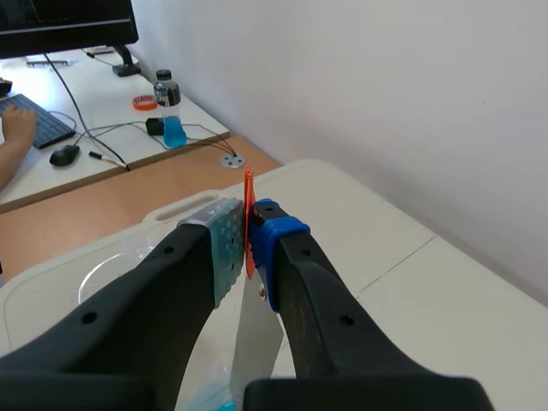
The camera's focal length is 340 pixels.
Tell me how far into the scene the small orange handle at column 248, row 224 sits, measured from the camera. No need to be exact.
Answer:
Around 130mm.
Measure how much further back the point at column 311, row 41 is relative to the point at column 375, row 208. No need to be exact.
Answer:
About 189mm.
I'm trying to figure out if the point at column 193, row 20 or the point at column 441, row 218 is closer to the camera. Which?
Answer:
The point at column 441, row 218 is the nearer one.
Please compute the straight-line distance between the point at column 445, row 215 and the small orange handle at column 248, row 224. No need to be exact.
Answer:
Straight line: 608mm.
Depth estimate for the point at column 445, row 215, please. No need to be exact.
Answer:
Somewhere near 638mm.
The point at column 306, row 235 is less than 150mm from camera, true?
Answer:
yes
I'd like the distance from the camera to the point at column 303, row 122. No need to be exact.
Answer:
About 867mm.
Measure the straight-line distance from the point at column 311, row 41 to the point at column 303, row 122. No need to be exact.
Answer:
Close to 195mm.
